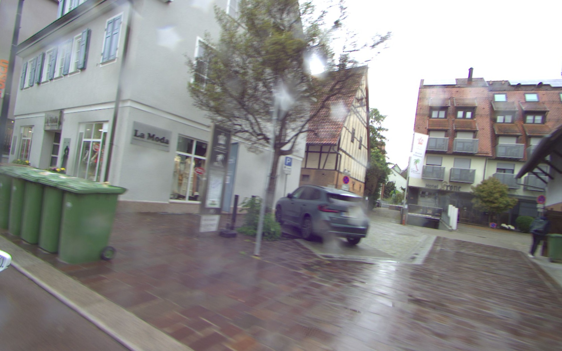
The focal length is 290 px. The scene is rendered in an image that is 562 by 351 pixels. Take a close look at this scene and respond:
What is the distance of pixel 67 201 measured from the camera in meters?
3.96

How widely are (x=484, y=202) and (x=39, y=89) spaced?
3297 cm

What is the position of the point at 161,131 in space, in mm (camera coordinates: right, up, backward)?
(-3737, 1555, -8942)

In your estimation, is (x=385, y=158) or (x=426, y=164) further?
(x=385, y=158)

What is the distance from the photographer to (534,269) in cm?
927

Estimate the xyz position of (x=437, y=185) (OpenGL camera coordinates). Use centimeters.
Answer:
(1606, -20, -2989)

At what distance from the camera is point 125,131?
810 cm

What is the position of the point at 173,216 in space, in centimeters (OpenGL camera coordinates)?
(-340, -100, -902)

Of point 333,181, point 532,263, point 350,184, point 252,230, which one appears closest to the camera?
point 252,230

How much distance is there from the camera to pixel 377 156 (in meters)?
29.5

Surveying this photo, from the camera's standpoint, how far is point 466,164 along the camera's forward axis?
2910 centimetres

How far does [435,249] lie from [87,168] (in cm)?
1287

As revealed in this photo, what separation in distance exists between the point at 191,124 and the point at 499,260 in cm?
1167

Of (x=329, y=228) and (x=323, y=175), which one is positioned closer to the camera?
(x=329, y=228)

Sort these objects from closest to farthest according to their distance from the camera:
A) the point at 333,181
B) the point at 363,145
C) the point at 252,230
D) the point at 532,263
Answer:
the point at 252,230, the point at 532,263, the point at 333,181, the point at 363,145

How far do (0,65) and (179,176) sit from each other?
1709 centimetres

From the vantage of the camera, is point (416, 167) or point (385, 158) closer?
point (416, 167)

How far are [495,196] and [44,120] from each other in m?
32.2

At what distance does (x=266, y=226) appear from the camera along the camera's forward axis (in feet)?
26.5

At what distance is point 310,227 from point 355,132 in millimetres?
16549

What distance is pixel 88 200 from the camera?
12.9 feet

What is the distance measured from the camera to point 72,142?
10.2 meters

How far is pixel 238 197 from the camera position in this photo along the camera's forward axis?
387 inches
